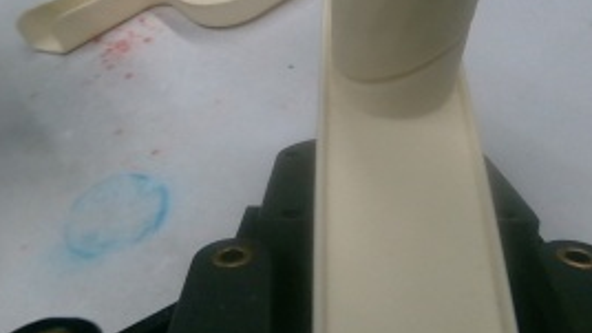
Question: What depth does the camera see the spot at pixel (555,188) at? Roughly is fine.
Answer: 0.18 metres

Question: What's the depth of the spot at pixel (217,292) in this frame? Roughly is fine.
Answer: 0.07 metres

Question: Compare the spot at pixel (504,131) with the spot at pixel (529,301): which one is closer to the camera?
Answer: the spot at pixel (529,301)

Question: Is the spot at pixel (54,36) further away from the camera than the spot at pixel (513,157)? (yes/no)
Answer: yes

Question: How far from the spot at pixel (54,36) is the spot at pixel (87,305)? Roughly is fine.
Answer: 0.19 metres

Question: Give me the range from the camera to the spot at pixel (87,305). Roughly is fine.
Answer: 0.20 metres

